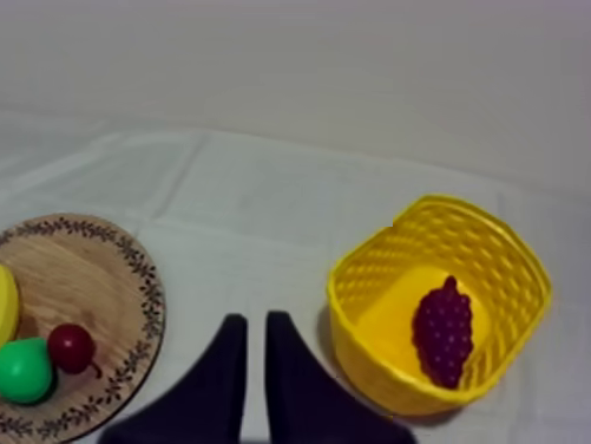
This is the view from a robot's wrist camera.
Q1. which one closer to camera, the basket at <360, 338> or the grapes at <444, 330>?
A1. The basket is the nearer one.

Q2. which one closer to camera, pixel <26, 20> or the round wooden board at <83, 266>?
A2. The round wooden board at <83, 266> is the nearer one.

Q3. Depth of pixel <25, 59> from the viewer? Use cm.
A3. 64.2 cm.

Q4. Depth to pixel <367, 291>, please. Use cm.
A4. Maybe 47.5 cm.

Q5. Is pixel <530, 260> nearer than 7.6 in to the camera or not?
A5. no

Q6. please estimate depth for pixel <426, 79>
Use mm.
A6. I'd say 576 mm.

